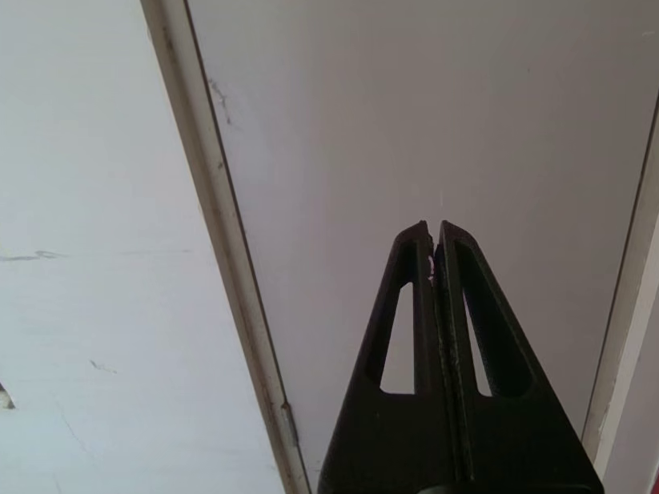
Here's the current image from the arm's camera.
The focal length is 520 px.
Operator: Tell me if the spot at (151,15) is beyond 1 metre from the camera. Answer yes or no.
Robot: No
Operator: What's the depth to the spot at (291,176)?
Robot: The spot at (291,176) has a depth from the camera of 0.657 metres.
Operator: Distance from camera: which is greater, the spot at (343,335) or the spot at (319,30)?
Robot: Of the spot at (343,335) and the spot at (319,30), the camera is farther from the spot at (343,335).
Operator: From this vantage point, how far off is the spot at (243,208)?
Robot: Along the camera's viewing axis, the spot at (243,208) is 0.691 metres out.
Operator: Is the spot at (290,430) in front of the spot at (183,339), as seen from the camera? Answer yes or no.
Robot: No
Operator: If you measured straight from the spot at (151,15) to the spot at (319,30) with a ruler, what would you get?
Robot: In the real scene, the spot at (151,15) and the spot at (319,30) are separated by 0.168 metres, point to point.
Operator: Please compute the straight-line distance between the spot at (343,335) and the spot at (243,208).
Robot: From the spot at (343,335) to the spot at (243,208) it is 0.246 metres.
